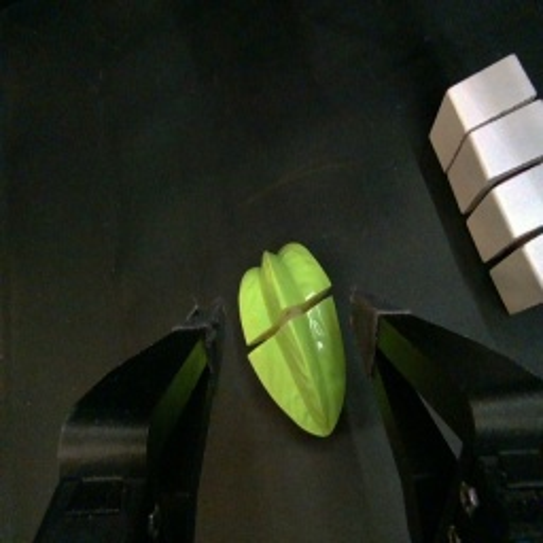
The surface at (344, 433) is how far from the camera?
Its depth is about 6.7 inches.
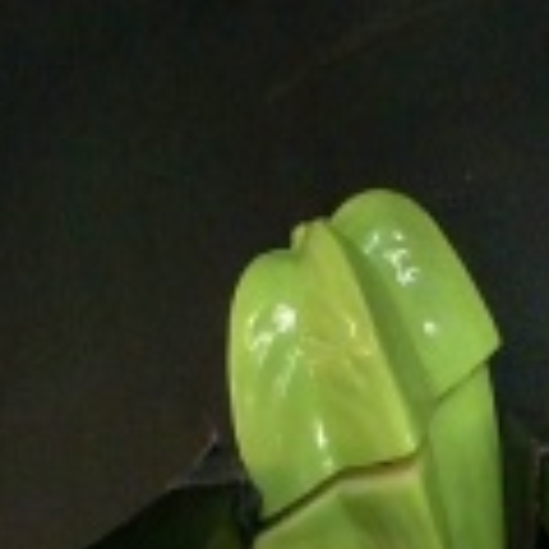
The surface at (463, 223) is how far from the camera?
Its depth is about 5.8 inches.
